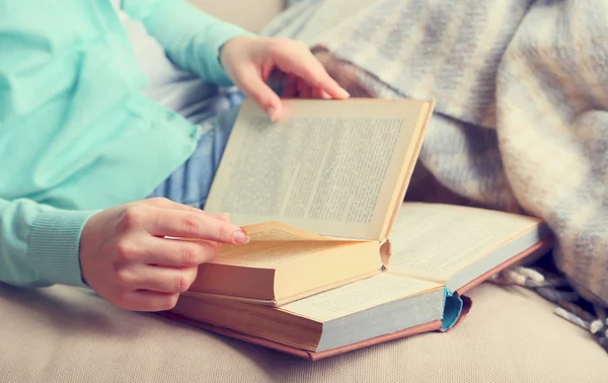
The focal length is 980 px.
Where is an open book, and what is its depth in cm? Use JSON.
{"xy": [385, 294], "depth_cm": 79.9}
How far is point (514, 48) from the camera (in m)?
1.002
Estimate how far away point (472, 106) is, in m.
1.035
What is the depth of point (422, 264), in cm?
86.9
